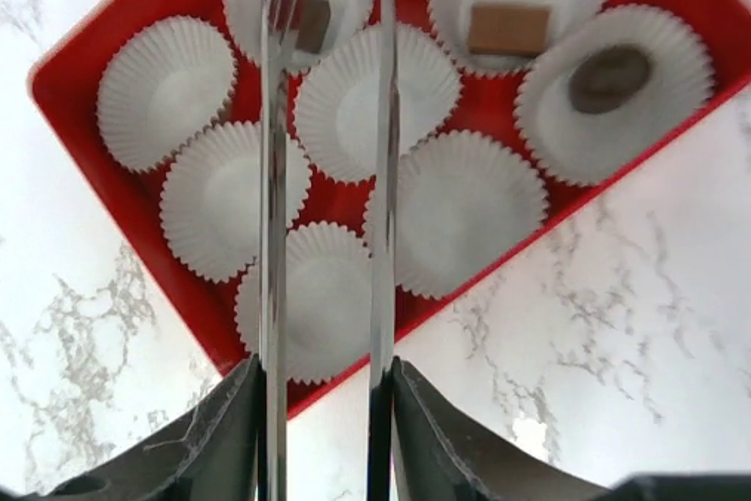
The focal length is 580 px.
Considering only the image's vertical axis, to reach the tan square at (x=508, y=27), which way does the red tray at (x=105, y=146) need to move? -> up
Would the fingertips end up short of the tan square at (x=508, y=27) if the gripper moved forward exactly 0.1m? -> Yes.
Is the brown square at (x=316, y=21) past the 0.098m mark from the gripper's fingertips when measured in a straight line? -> Yes.
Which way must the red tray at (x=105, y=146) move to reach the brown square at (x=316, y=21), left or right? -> right
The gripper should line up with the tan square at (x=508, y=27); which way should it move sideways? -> right
